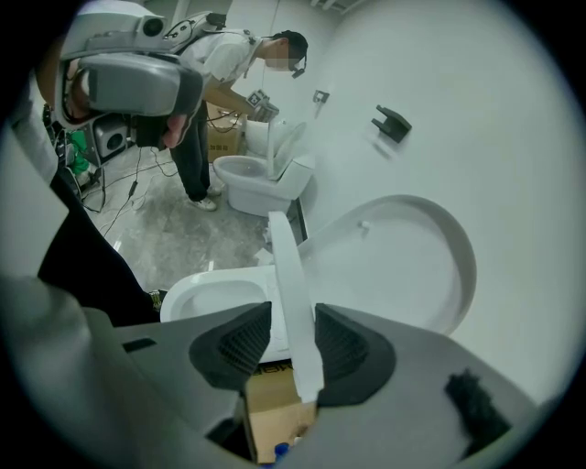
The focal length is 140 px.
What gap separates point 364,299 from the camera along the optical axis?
304 millimetres

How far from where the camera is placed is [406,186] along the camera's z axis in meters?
0.43

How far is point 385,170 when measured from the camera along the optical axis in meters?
0.52

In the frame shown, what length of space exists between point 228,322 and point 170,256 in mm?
1060

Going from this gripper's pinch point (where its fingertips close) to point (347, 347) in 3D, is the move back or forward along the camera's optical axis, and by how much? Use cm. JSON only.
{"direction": "back", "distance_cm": 4.1}

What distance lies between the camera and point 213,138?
1209 millimetres

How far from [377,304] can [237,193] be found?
1113 millimetres

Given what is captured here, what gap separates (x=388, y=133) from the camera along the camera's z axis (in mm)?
459

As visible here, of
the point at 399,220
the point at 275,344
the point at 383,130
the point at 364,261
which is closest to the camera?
the point at 399,220

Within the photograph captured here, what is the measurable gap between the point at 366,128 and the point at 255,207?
3.207 feet

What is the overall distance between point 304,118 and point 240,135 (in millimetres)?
865

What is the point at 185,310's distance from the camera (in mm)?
420

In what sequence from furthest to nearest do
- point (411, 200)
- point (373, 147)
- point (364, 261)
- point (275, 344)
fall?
1. point (373, 147)
2. point (275, 344)
3. point (364, 261)
4. point (411, 200)

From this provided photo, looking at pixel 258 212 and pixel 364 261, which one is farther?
pixel 258 212

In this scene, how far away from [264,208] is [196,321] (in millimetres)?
1155

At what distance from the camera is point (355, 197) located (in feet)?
2.27

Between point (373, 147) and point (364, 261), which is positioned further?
point (373, 147)

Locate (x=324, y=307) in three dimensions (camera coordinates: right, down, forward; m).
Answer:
(0.023, 0.055, 0.097)

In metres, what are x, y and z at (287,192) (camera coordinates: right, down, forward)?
(-0.045, -0.311, 1.001)

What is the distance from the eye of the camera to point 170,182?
42.08 inches

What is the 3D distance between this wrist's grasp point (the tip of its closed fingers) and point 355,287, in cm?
29.4

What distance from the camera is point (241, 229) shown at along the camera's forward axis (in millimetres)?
1075

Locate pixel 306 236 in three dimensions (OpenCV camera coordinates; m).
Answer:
(0.106, 0.018, 1.195)

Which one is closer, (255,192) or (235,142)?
(255,192)

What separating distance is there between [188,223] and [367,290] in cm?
120.7

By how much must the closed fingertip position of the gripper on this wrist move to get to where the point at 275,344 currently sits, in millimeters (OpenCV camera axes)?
(-57, 322, 290)

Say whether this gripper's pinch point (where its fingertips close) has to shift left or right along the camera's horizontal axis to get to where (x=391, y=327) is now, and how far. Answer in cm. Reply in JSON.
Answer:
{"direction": "right", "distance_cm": 5.9}
